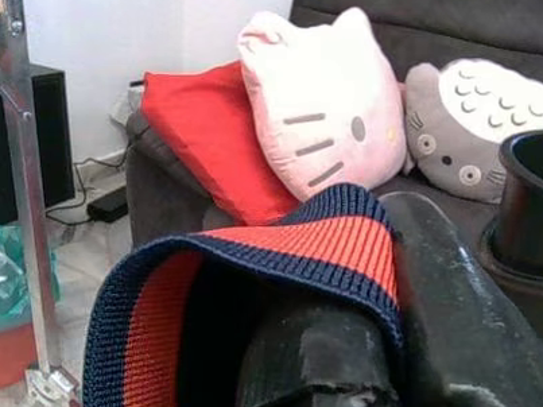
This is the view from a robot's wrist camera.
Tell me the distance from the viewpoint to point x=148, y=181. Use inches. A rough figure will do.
I'd say 44 inches.
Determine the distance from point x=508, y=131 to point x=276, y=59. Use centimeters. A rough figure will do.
I'd say 46 centimeters.
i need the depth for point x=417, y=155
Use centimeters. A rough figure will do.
111 centimeters from the camera.
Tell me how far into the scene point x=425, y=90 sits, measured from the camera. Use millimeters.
Close to 1100 millimeters.
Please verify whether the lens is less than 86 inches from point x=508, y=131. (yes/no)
Yes
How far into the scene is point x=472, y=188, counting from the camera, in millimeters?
Somewhere near 1065 millimeters.
